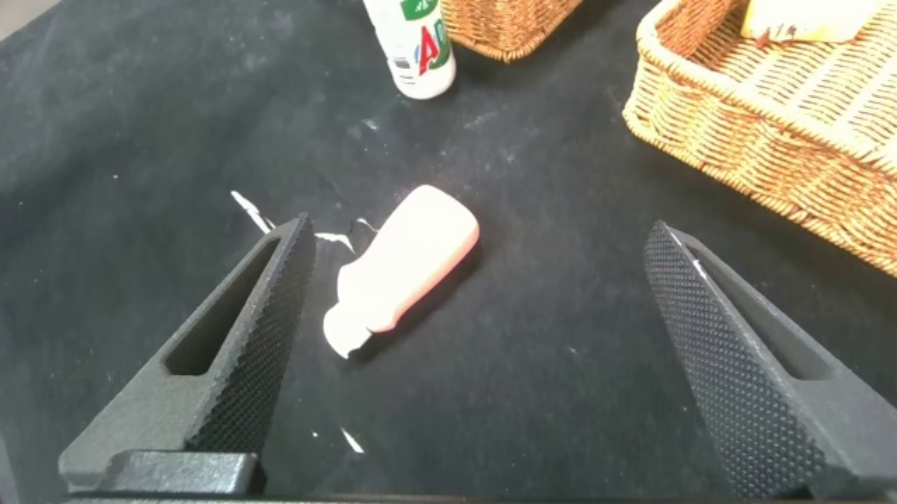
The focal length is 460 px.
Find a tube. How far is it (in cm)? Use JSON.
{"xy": [400, 266], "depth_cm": 27.7}
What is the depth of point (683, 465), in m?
0.223
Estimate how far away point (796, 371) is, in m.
0.080
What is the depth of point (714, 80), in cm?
23.5
